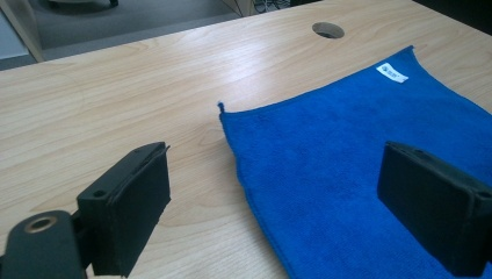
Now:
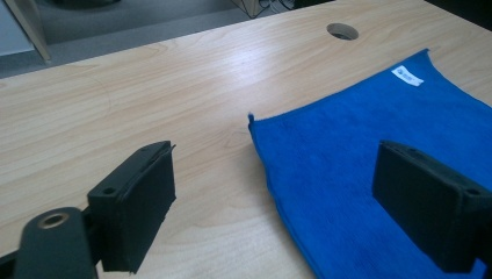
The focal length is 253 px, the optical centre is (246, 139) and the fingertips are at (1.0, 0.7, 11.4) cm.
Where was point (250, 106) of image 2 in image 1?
[228, 104]
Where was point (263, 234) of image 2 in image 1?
[233, 234]
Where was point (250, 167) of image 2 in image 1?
[223, 165]
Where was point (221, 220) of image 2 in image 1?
[189, 219]
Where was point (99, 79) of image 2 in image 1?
[74, 77]
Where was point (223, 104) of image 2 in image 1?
[200, 101]
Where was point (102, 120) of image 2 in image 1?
[74, 118]
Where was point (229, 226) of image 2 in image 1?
[196, 225]
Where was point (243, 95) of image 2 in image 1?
[221, 93]
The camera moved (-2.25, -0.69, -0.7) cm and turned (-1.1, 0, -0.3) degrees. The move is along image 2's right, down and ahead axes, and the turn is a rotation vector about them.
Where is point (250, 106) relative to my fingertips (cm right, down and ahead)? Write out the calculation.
In image 1: (228, 104)
Lens distortion: small
With the camera's turn undone = (228, 104) rotated by (1.1, 0, 0.3) degrees = (228, 99)
Disparity in x = 228 - 250 = -22 px
Pixels from centre = 228 - 246 = -18 px
Depth = (focal length * move right - pixels from centre * move ahead) / disparity = (253 * (-2.25) - (-18) * (-0.7)) / (-22) = (-569.25 - 12.6) / (-22) = -581.85 / (-22) = 26.4 cm
Right of the camera = (x - centre x) * depth / focal length = (250 - 246) * 26.4 / 253 = 0.4 cm
Down from the camera = (y - centre y) * depth / focal length = (106 - 139) * 26.4 / 253 = -3.4 cm
Offset = (right, down, depth) - fingertips = (0.4, -3.4, 26.4) - (1.0, 0.7, 11.4) = (-0.6, -4.1, 15.0) cm
Would closing now pinch that exact spot? no
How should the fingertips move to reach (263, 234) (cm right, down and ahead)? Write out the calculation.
In image 1: (233, 234)
Lens distortion: small
With the camera's turn undone = (233, 234) rotated by (1.1, 0, 0.3) degrees = (233, 228)
Disparity in x = 233 - 263 = -30 px
Pixels from centre = 233 - 246 = -13 px
Depth = (focal length * move right - pixels from centre * move ahead) / disparity = (253 * (-2.25) - (-13) * (-0.7)) / (-30) = (-569.25 - 9.1) / (-30) = -578.35 / (-30) = 19.3 cm
Right of the camera = (x - centre x) * depth / focal length = (263 - 246) * 19.3 / 253 = 1.3 cm
Down from the camera = (y - centre y) * depth / focal length = (234 - 139) * 19.3 / 253 = 7.2 cm
Offset = (right, down, depth) - fingertips = (1.3, 7.2, 19.3) - (1.0, 0.7, 11.4) = (0.3, 6.5, 7.9) cm
Would closing now pinch that exact spot? no
